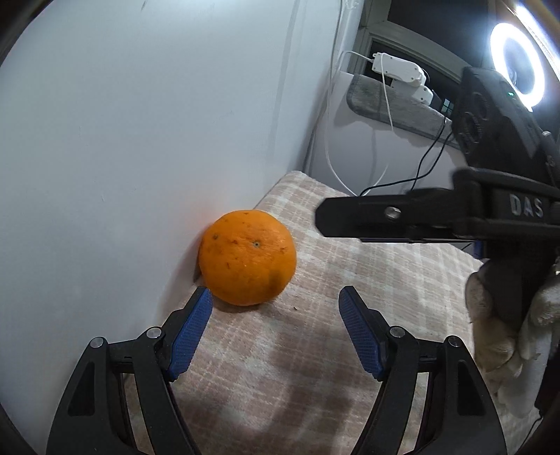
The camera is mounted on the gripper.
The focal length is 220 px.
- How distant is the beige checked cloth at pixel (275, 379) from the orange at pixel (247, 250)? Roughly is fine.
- 9 centimeters
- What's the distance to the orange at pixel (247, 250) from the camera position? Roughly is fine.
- 14 centimeters
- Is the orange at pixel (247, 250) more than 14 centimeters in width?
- no
